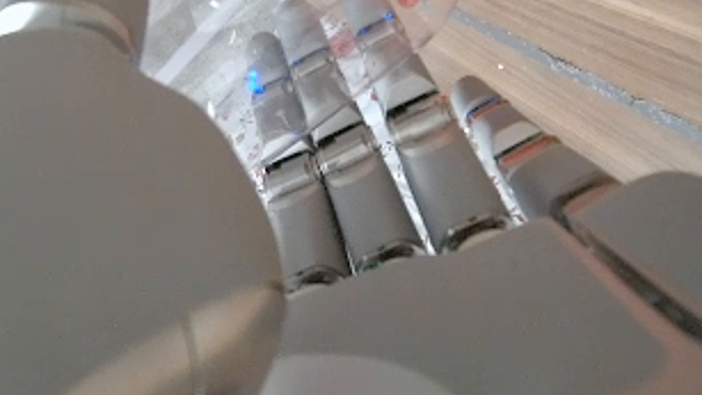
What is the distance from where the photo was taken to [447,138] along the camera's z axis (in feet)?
0.383

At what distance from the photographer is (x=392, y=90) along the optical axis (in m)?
0.126

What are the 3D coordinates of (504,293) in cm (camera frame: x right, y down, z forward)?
(1.8, 1.0, 6.6)

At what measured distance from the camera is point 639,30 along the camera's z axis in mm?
211

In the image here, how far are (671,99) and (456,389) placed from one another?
0.229 m

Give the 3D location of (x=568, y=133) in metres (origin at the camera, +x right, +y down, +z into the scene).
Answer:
(0.150, -0.044, 0.378)

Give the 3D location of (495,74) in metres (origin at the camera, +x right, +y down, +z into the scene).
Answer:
(0.105, -0.087, 0.389)

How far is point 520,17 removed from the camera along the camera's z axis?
27.6 centimetres

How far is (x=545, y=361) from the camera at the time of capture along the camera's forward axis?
60 mm

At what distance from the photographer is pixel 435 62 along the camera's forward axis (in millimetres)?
493

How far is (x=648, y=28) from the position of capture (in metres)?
0.204

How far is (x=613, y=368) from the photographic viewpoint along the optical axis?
5.8 centimetres

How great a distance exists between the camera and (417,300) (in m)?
0.067
